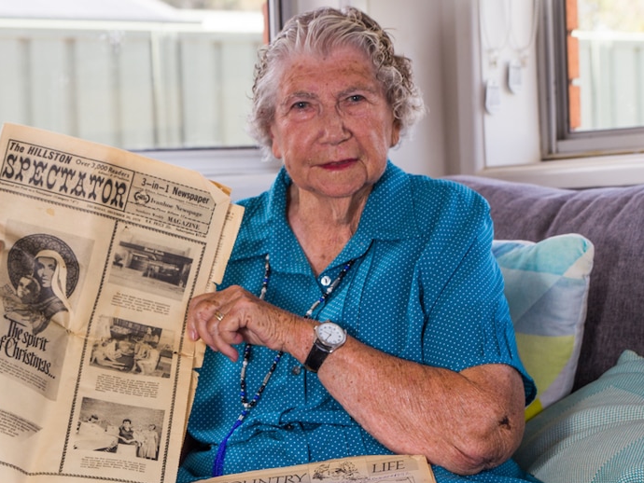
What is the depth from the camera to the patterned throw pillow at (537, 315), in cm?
136.5
